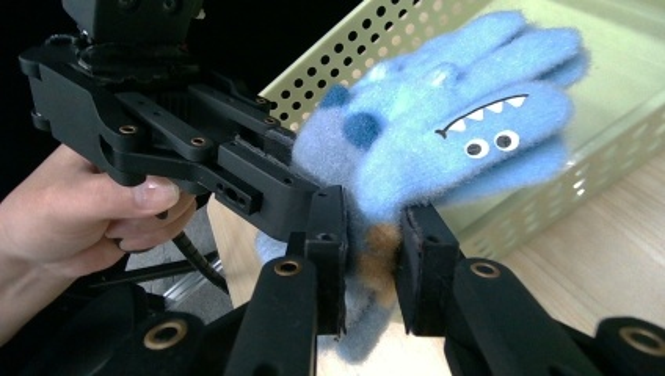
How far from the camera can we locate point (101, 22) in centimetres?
14.0

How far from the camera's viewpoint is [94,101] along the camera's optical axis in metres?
0.12

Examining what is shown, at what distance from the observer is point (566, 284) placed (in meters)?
0.19

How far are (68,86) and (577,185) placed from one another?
0.23m

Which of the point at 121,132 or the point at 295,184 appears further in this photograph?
the point at 121,132

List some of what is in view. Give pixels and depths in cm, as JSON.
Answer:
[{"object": "basket", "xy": [628, 86], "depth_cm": 22.1}]

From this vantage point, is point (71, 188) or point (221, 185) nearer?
point (221, 185)

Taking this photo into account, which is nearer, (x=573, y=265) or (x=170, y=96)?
(x=170, y=96)

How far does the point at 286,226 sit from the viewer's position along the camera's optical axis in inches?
4.02

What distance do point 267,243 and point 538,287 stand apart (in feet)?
0.54

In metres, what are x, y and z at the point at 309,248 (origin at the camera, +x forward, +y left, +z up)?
(0.070, 0.005, -0.012)

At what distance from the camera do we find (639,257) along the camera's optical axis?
183 millimetres

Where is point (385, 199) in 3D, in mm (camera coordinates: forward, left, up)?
(87, -14, -3)

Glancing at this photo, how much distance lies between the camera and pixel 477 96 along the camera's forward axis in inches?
3.41

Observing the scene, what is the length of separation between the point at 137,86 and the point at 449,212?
207 mm

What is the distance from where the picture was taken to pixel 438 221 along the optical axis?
80 mm

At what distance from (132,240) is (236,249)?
6.35 inches

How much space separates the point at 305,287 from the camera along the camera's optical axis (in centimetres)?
6.1
